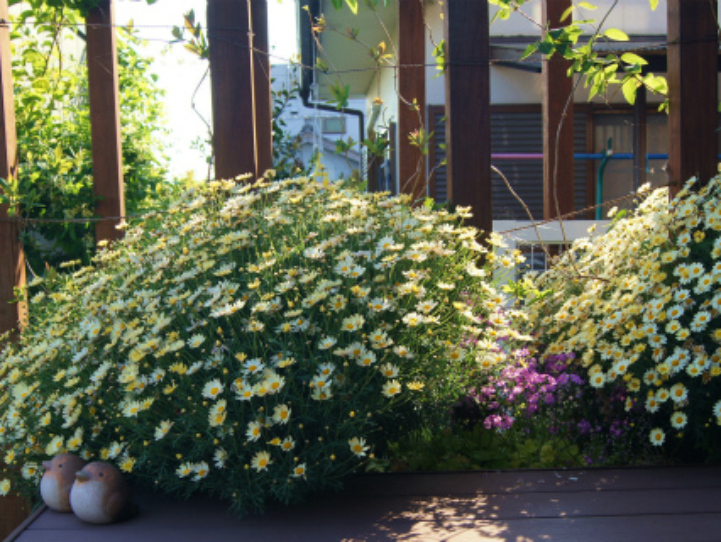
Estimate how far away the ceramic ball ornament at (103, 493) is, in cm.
248.0
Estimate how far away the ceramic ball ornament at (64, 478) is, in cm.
262.9
